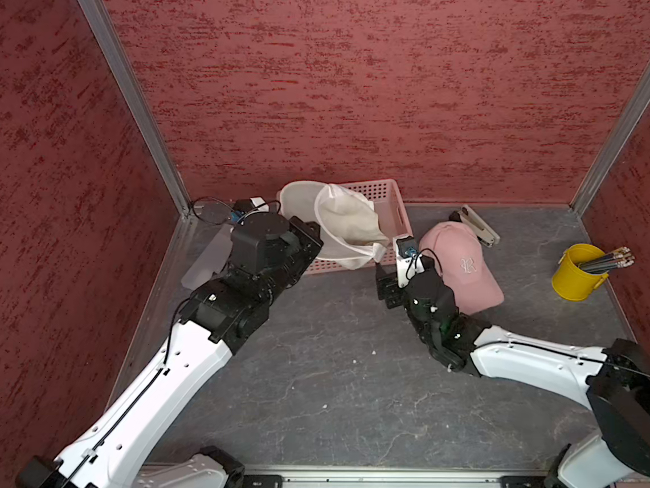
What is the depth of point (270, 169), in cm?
117.5
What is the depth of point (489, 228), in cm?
114.4
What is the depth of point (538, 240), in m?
1.160
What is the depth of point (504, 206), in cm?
125.5
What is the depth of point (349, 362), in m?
0.928
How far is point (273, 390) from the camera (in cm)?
88.4
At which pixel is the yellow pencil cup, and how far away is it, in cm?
(571, 282), 97.1 cm
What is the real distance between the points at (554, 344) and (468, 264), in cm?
46.6
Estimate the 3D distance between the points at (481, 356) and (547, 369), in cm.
10.2
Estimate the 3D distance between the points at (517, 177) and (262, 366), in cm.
86.3
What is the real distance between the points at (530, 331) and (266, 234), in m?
0.737
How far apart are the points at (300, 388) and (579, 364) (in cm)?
58.2
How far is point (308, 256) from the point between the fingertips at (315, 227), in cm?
10.3
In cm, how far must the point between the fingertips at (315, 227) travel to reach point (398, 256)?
15.4
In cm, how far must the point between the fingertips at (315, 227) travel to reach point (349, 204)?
15.9
